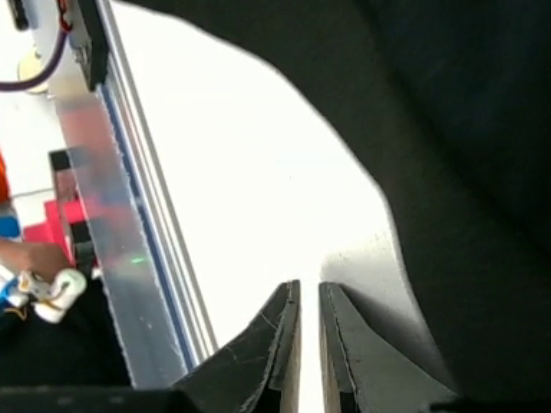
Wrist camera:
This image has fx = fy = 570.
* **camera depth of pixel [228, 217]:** 22.3 cm
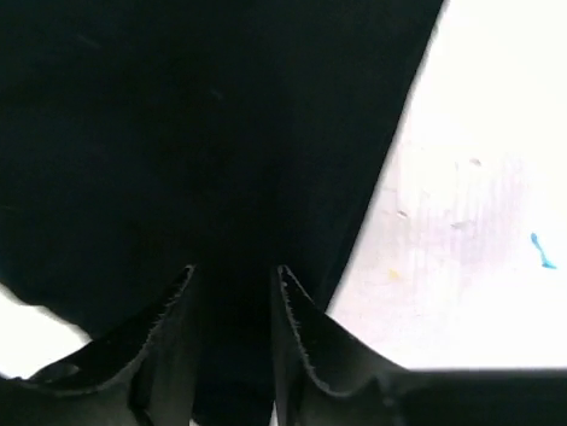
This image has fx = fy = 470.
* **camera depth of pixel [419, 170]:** 17.2 cm
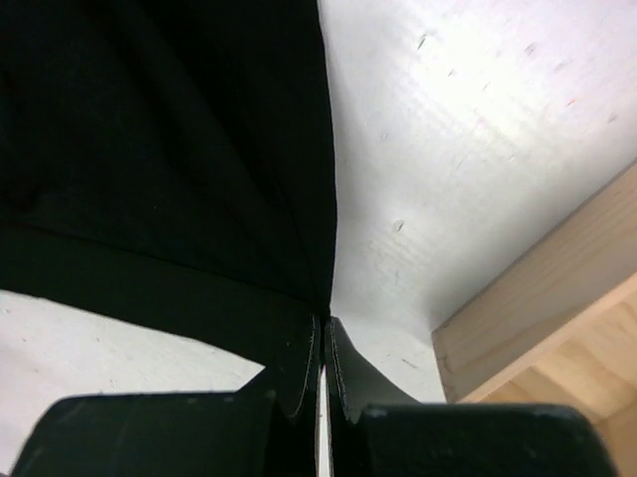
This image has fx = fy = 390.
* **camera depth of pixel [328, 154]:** 16.6 cm
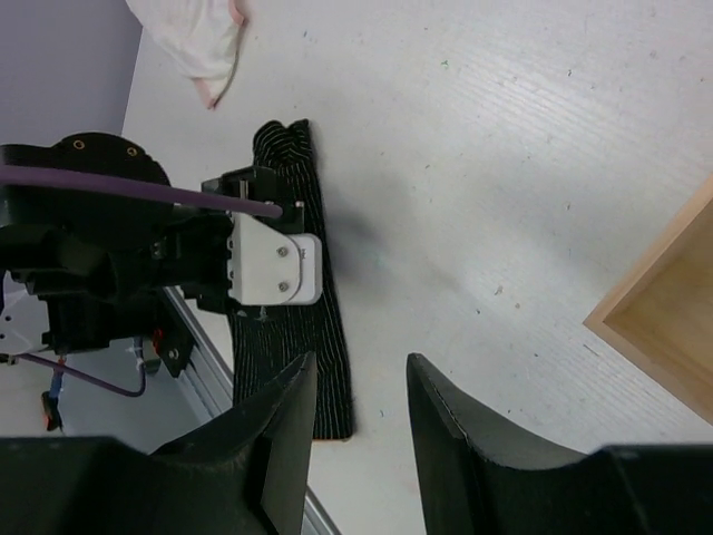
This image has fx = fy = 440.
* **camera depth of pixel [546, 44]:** 25.5 cm
